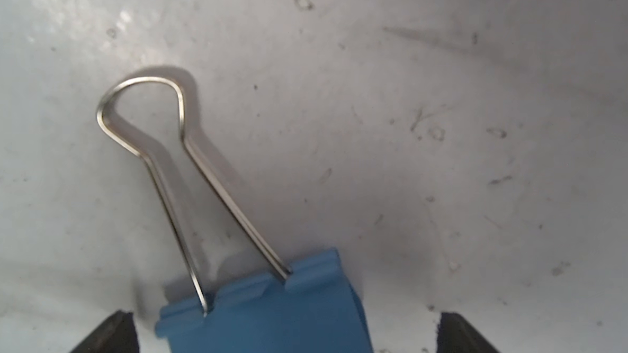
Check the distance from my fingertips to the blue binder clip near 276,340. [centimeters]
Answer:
0.9cm
